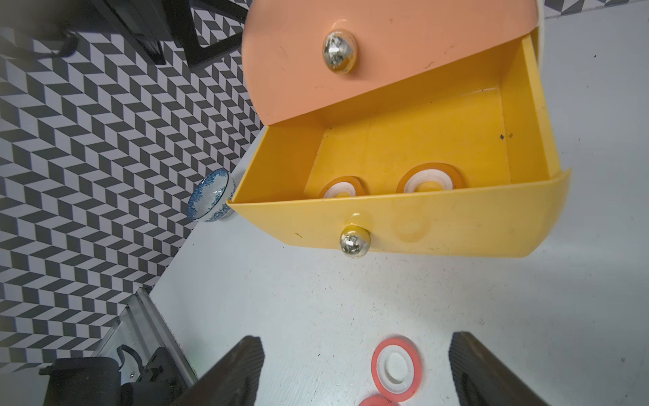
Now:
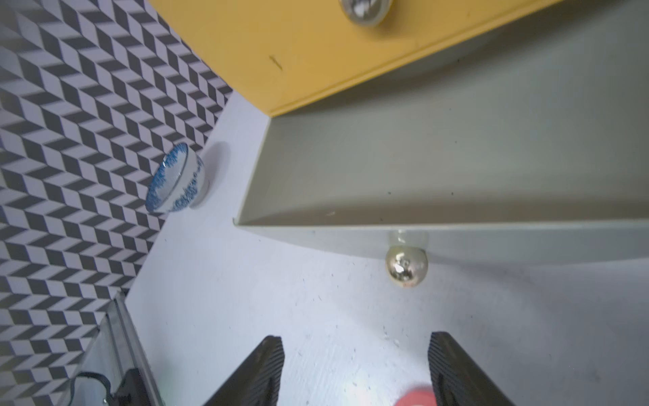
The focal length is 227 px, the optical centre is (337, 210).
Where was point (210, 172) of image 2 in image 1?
hidden
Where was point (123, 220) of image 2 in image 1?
[156, 226]
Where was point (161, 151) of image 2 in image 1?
[196, 172]
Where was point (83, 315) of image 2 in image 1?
[109, 305]
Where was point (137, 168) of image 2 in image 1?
[175, 184]
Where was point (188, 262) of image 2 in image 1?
[217, 263]
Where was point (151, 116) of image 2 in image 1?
[194, 144]
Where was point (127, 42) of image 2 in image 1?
[187, 90]
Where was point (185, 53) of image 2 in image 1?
[227, 100]
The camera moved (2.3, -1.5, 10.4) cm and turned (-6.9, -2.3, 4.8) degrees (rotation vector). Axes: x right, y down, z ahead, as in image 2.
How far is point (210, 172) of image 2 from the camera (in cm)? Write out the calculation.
In image 1: hidden, so can't triangulate
Estimated depth ≈ 41.5 cm
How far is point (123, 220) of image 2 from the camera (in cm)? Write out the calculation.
In image 1: (156, 226)
Lens distortion: small
With the camera's turn undone = (156, 226) rotated by (6.9, 2.3, -4.8) degrees = (172, 213)
Parallax in x = 172 − 123 = 49 px
Pixels from centre = 172 − 337 = -165 px
Depth = (focal length × move right − pixels from centre × move ahead) ÷ parallax = (227 × 2.3 − (-165) × 10.4) ÷ 49 = (522.1 − (-1716)) ÷ 49 = 2238.1 ÷ 49 = 45.7 cm
